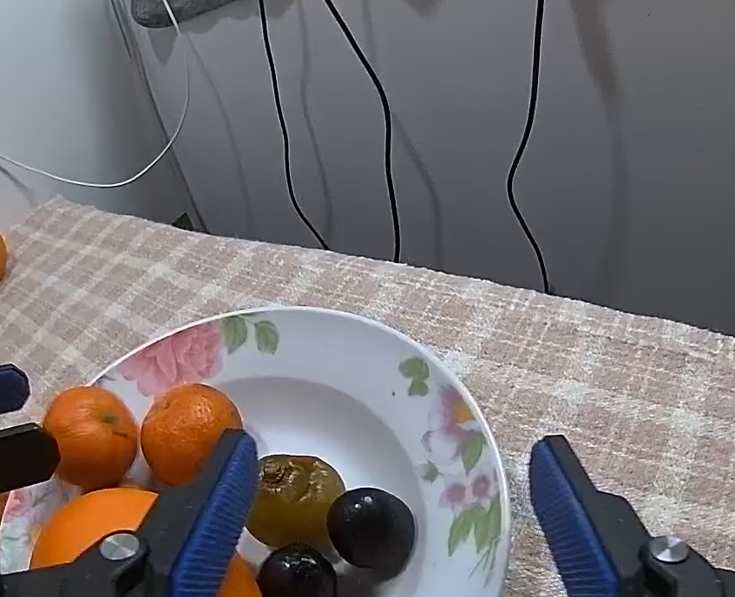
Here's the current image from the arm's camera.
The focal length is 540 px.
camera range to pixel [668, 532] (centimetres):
13.8
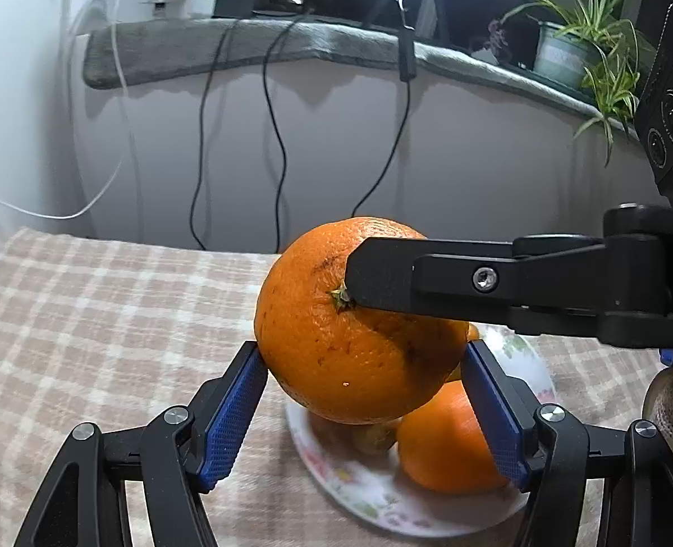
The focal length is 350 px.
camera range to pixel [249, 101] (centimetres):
37.1
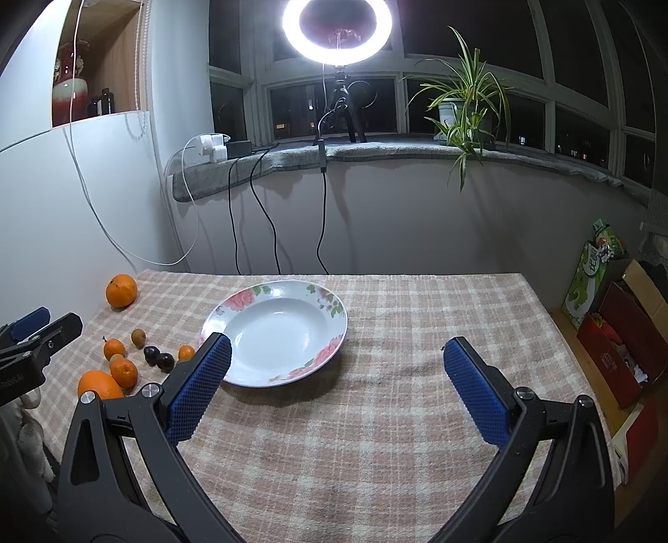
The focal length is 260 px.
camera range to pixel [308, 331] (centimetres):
29.8
